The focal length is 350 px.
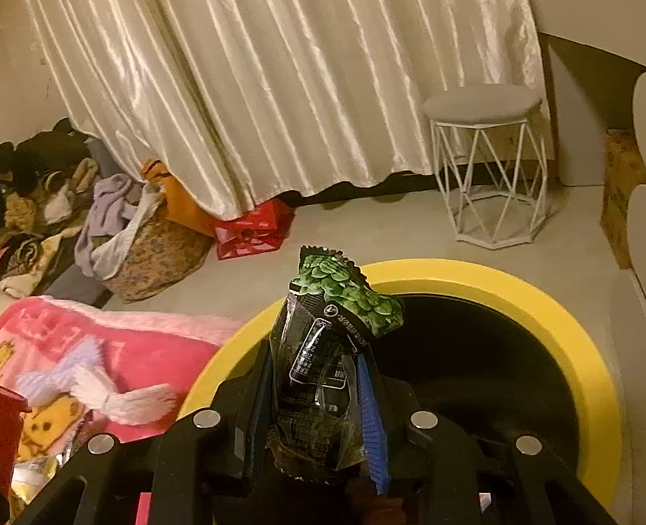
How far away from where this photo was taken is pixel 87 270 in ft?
4.391

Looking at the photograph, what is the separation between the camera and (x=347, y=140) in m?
1.247

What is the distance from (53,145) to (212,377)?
1942 mm

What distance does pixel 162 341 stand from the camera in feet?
1.084

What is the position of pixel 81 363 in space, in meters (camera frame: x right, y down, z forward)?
(-0.270, 0.113, 0.315)

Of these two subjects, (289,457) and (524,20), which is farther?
(524,20)

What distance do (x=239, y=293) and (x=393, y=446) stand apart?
1.259 metres

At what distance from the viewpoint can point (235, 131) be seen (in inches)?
52.62

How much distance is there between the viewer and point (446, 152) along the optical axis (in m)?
1.140

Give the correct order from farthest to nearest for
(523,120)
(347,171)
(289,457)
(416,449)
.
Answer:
(347,171)
(523,120)
(289,457)
(416,449)

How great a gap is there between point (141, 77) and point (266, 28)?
573mm

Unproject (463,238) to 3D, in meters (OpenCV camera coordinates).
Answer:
(0.454, -0.077, 1.074)

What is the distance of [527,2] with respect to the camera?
2.346ft

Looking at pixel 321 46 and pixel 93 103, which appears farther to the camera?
pixel 93 103

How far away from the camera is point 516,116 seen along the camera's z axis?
28.80 inches

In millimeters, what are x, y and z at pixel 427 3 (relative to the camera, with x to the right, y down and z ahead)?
(343, -834, 871)

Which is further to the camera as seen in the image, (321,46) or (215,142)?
(215,142)

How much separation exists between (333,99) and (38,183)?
4.767 ft

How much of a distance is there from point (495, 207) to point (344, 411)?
47.65 inches

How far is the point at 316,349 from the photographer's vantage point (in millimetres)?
106

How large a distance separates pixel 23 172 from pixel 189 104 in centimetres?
93.3

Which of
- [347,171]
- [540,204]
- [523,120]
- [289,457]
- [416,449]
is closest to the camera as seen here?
[416,449]

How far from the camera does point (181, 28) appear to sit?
3.473 ft
